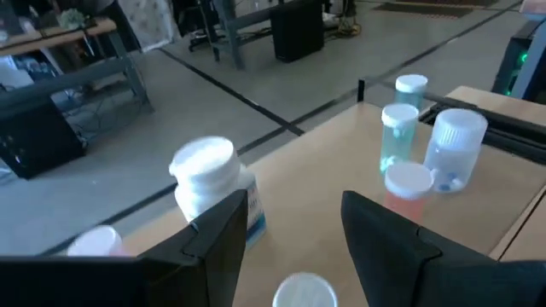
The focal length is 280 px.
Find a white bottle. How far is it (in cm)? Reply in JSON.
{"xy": [211, 174], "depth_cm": 15.7}
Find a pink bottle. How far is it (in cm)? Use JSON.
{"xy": [408, 176], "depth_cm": 16.0}
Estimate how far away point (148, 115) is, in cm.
268.4
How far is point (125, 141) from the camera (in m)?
2.397
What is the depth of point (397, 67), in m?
2.656
